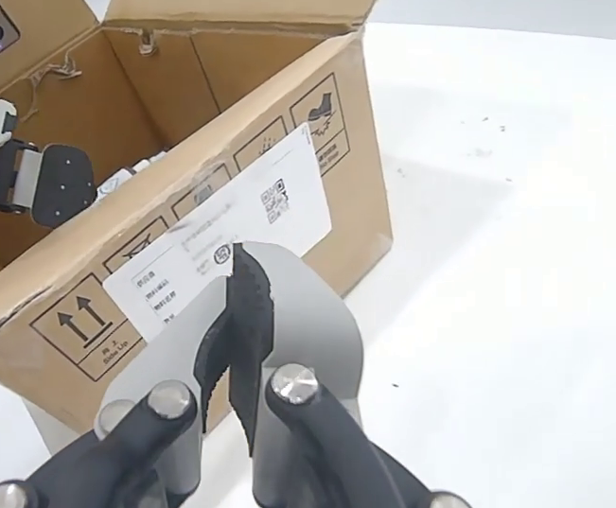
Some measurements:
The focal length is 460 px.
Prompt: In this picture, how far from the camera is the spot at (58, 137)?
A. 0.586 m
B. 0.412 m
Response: B

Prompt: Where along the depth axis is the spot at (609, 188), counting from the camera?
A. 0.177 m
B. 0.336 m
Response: B

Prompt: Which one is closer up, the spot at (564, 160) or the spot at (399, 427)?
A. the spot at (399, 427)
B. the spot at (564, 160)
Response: A

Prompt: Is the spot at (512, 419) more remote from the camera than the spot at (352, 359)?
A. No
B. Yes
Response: B

